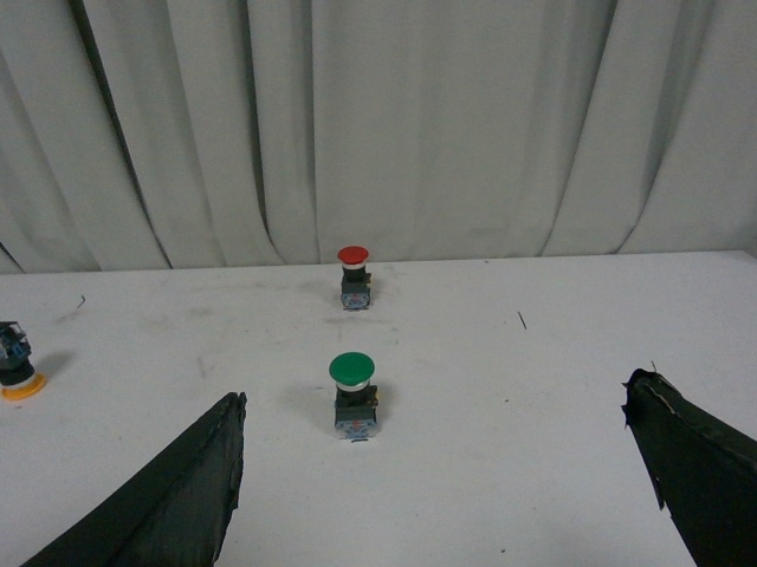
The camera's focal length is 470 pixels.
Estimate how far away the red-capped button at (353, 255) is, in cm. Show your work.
Actual span ≈ 3.8 cm
Opposite edges: (337, 255), (368, 255)
Span in pixels = 368 − 337 = 31 px
Depth = focal length × actual span / span in pixels = 470 × 3.8 / 31 = 57.6 cm
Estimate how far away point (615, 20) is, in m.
0.51
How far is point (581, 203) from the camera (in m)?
0.65
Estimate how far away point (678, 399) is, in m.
0.09
